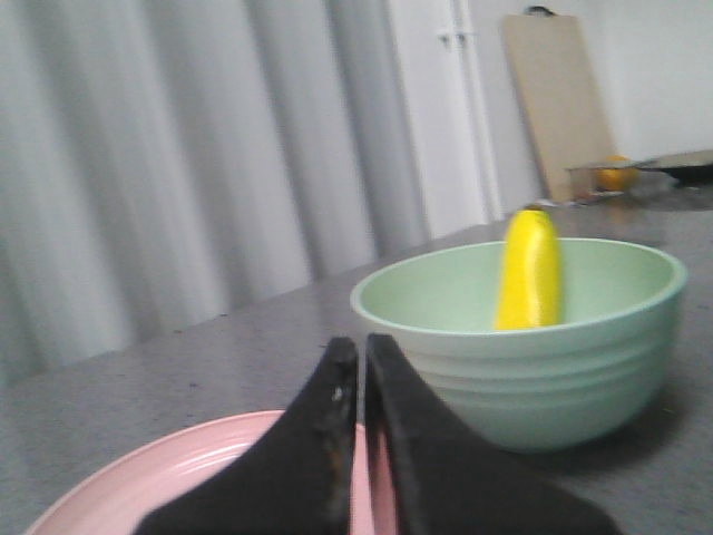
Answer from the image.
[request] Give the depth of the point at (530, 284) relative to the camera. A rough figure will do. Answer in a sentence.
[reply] It's roughly 392 mm from the lens.
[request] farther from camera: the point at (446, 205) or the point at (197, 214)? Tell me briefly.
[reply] Probably the point at (446, 205).
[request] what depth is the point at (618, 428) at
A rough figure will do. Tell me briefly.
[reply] Depth: 306 mm.
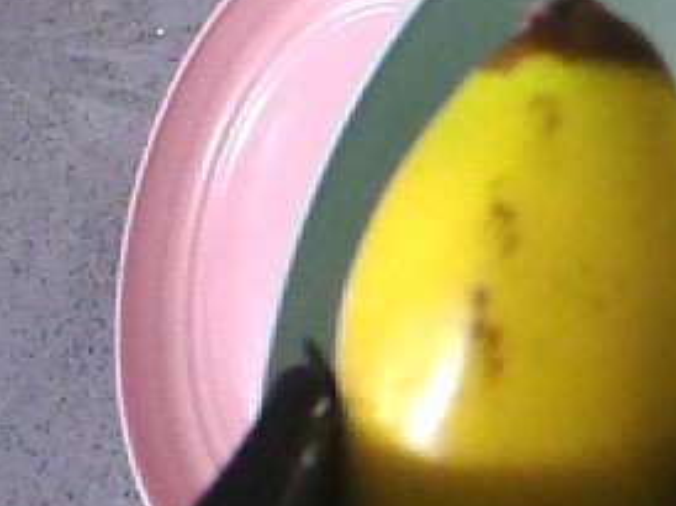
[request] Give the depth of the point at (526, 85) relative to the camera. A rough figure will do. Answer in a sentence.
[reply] It's roughly 94 mm from the lens.
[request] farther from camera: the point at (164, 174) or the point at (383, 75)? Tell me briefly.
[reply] Probably the point at (164, 174).
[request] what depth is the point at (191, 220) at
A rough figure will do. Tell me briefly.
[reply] Depth: 446 mm.
